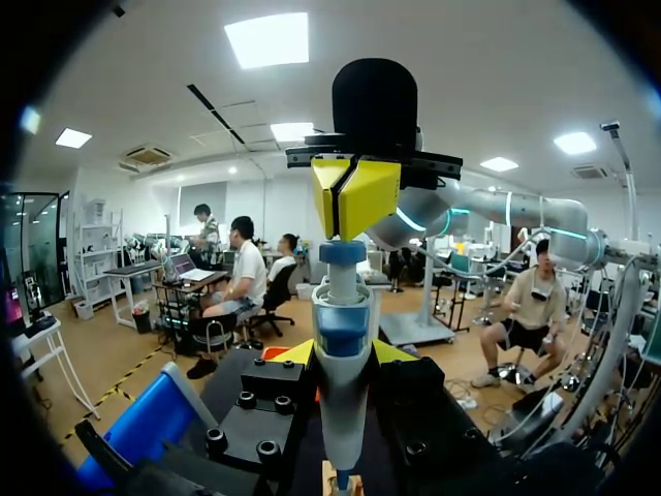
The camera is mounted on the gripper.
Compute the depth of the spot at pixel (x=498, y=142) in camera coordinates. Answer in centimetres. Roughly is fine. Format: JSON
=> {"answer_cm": 227}
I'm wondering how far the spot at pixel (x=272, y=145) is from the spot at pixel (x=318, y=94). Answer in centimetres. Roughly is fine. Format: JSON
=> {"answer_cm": 168}
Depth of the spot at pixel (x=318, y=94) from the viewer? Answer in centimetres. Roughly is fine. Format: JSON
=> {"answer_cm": 180}
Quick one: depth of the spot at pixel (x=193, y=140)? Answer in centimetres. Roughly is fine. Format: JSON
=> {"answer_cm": 241}
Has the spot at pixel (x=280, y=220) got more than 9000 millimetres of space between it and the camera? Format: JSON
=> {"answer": false}
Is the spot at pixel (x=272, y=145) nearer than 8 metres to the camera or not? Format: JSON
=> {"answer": true}
